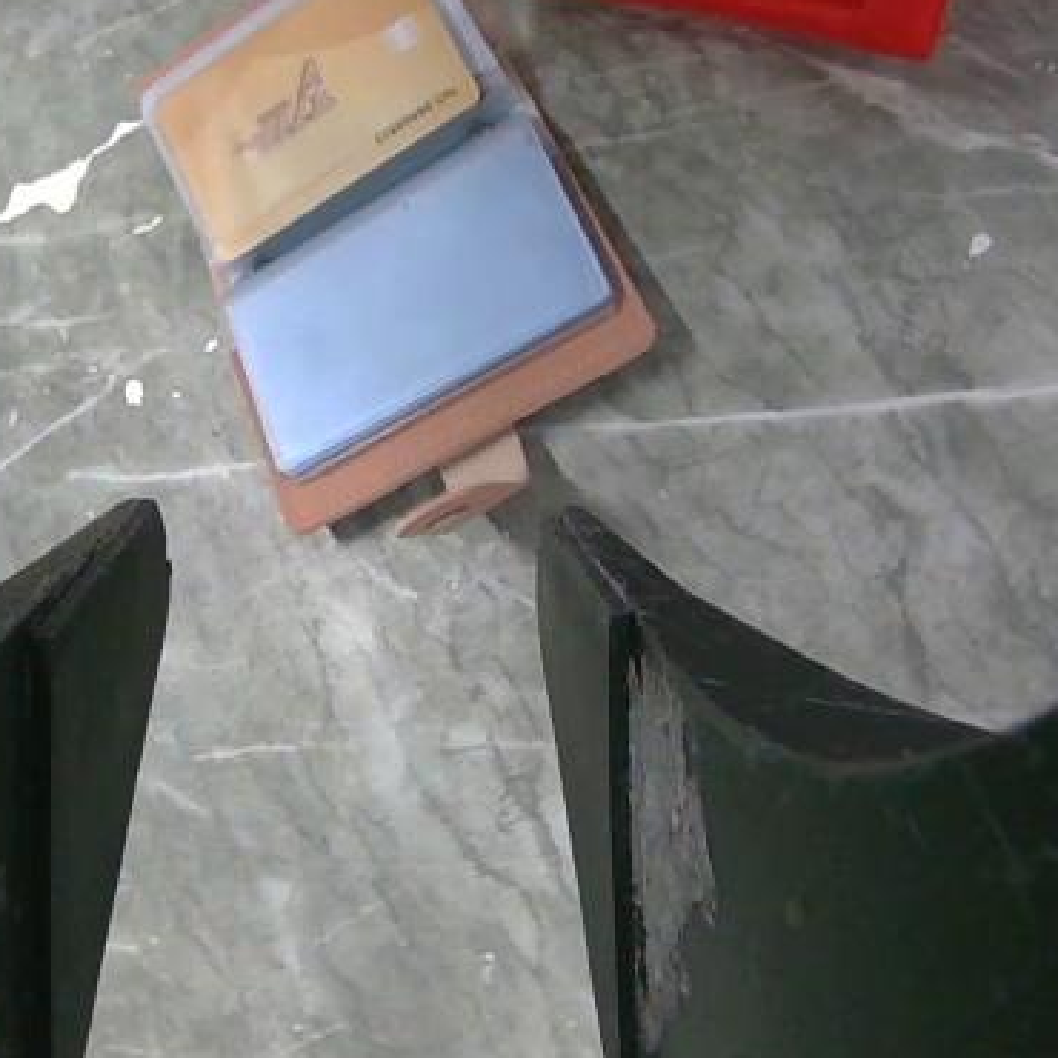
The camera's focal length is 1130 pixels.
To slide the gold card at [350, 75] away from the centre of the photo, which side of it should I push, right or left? right
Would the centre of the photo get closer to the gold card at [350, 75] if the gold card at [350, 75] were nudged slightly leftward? no
